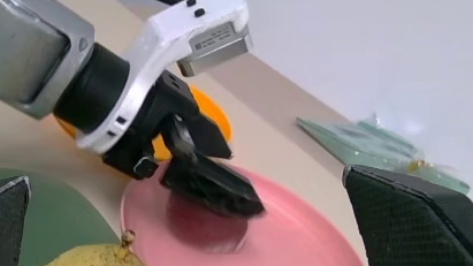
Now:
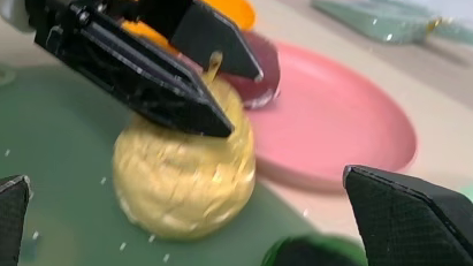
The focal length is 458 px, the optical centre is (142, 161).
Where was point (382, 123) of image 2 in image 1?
out of view
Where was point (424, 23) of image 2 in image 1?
[405, 163]
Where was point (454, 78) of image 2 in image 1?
hidden
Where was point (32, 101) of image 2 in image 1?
out of view
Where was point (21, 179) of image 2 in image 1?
on the gripper
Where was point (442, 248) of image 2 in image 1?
on the gripper
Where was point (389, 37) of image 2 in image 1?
hidden
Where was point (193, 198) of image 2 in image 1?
out of view
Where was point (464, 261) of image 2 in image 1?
on the gripper
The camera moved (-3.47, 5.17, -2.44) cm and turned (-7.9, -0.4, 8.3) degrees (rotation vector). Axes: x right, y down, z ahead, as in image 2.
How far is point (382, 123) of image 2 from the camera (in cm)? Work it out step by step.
In image 1: out of view, so can't triangulate
Depth by eye ≈ 36.8 cm
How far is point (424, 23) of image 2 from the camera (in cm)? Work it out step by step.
In image 1: (405, 163)
Lens distortion: small
With the camera's turn undone = (405, 163) rotated by (7.9, 0.4, -8.3) degrees = (406, 60)
Disparity in y = 60 - 23 = 37 px
Pixels from centre = 60 - 161 = -101 px
Depth = (focal length * move down - pixels from centre * move ahead) / disparity = (458 * 5.17 - (-101) * (-2.44)) / 37 = (2367.86 - 246.44) / 37 = 2121.42 / 37 = 57.3 cm
